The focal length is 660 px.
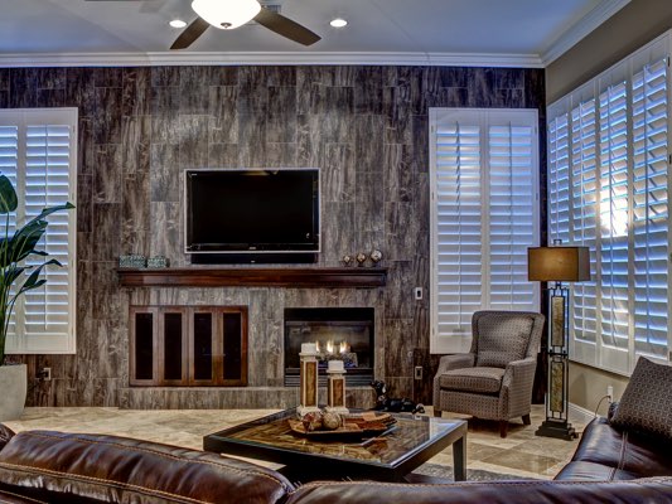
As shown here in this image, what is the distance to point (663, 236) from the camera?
4.31 m

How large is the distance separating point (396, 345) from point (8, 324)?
348cm

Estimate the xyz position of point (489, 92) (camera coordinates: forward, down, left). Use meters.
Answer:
(6.20, -1.46, -1.40)

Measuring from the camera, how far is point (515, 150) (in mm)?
6165

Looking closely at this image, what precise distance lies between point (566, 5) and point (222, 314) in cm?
370

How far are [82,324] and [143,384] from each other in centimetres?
78

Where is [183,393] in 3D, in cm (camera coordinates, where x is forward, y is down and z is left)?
(570, 125, 134)

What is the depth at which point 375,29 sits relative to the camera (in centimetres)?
540

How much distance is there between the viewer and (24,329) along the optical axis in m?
5.75

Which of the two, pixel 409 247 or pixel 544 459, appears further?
pixel 409 247

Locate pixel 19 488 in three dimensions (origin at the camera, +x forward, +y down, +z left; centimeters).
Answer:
(115, 43, 57)

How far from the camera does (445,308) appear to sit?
608cm

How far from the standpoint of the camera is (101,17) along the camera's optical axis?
16.2ft

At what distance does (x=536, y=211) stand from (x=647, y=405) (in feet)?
10.3

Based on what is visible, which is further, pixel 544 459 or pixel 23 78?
pixel 23 78

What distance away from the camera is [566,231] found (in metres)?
5.71

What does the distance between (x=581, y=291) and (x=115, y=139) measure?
4198 millimetres

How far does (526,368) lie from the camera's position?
16.8ft

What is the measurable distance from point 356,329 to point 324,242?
2.77ft

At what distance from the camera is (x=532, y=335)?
17.7 feet
